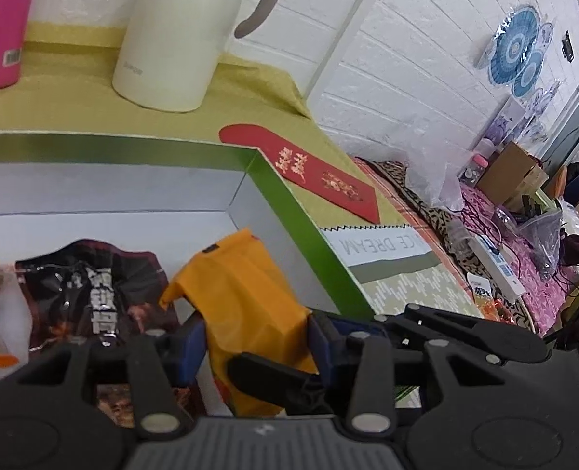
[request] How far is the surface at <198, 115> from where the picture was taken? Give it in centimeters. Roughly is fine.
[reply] 44
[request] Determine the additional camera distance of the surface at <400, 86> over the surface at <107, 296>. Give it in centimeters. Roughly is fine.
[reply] 60
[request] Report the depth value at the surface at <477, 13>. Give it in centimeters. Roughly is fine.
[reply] 70
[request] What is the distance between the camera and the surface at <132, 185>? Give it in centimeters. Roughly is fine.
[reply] 24
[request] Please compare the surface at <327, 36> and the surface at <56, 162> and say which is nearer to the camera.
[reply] surface at <56, 162>
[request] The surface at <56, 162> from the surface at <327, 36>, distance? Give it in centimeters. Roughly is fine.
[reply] 55
